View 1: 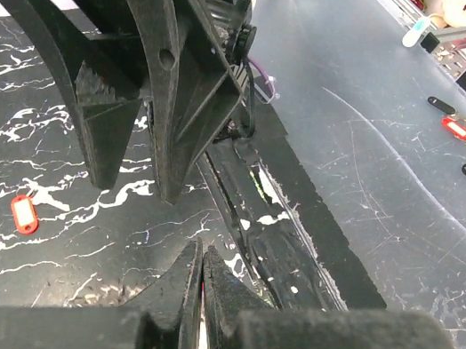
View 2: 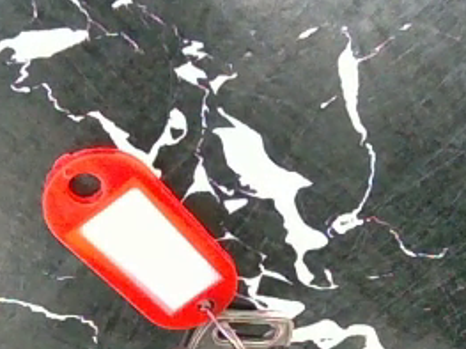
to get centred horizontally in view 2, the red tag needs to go right.
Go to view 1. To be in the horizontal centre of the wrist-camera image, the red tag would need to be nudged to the right.
